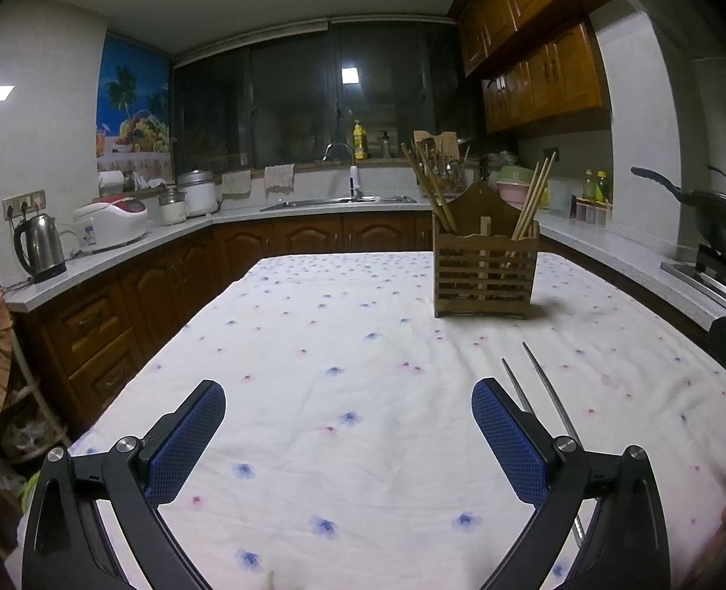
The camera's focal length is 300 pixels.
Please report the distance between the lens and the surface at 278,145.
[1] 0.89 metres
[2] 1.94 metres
[2] 1.94 metres
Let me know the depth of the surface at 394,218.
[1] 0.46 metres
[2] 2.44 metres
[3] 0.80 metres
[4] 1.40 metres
[4] 1.40 metres
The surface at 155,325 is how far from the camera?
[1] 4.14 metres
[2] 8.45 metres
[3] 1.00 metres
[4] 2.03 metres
[3] 1.00 metres
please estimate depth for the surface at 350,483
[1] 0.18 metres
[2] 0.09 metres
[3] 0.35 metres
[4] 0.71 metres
[1] 0.18 metres
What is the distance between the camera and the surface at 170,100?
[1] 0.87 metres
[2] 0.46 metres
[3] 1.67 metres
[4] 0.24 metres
[3] 1.67 metres
